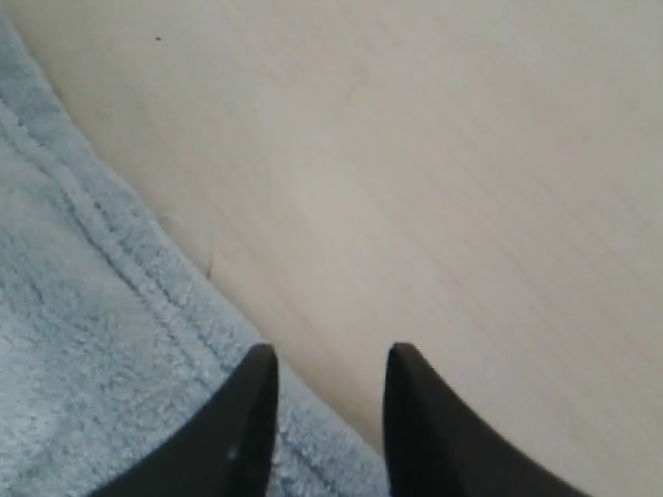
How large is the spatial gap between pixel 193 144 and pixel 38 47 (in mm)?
70

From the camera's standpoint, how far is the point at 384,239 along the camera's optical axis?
0.492 feet

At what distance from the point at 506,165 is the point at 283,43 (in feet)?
0.253

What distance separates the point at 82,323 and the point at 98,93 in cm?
8.1

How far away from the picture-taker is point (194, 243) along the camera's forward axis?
15.8 centimetres

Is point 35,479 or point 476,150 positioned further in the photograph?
point 476,150

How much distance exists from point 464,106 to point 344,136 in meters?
0.034

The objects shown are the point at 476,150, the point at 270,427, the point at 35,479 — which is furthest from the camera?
the point at 476,150

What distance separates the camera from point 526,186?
0.147 meters

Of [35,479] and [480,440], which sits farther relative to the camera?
[35,479]

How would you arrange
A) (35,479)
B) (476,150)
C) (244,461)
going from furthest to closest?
1. (476,150)
2. (35,479)
3. (244,461)

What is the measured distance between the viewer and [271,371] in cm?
10.4

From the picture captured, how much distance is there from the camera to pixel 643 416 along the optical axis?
12.7 cm

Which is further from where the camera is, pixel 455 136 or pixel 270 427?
pixel 455 136

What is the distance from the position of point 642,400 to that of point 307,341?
0.253ft

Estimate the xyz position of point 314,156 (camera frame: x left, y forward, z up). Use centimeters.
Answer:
(0.5, 16.1, 2.6)

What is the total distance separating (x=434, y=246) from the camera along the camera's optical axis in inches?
5.78

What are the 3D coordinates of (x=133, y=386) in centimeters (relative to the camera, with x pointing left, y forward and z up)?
(4.5, 13.2, -3.1)

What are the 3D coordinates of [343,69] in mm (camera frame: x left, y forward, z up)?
(-4, 168, 53)

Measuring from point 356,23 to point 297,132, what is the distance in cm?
3.9

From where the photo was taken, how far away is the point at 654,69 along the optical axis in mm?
150

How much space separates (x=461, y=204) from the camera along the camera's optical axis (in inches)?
5.86

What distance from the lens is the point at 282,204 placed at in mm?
158
